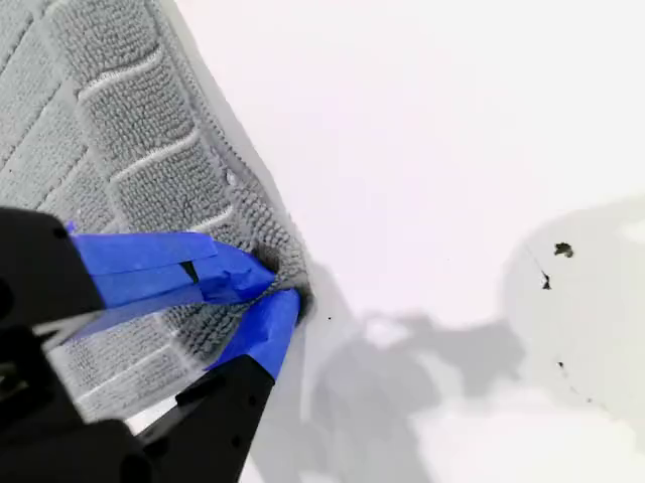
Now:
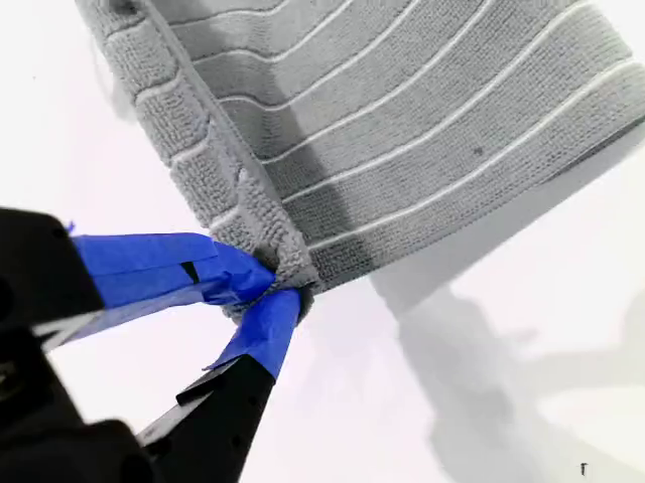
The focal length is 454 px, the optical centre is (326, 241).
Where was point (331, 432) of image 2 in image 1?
out of view
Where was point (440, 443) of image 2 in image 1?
out of view
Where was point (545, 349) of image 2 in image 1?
out of view
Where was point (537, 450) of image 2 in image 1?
out of view
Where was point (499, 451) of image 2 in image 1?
out of view
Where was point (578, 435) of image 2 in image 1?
out of view
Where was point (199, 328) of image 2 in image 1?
out of view
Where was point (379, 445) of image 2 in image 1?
out of view
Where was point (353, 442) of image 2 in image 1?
out of view
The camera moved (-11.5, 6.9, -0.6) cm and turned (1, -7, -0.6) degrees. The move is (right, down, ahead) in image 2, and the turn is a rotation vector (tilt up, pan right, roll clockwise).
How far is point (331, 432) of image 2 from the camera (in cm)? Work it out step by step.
Match in image 1: out of view, so can't triangulate
Depth by eye ≈ 22.3 cm
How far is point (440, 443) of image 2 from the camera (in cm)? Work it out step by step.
Match in image 1: out of view, so can't triangulate
Depth by eye ≈ 19.6 cm
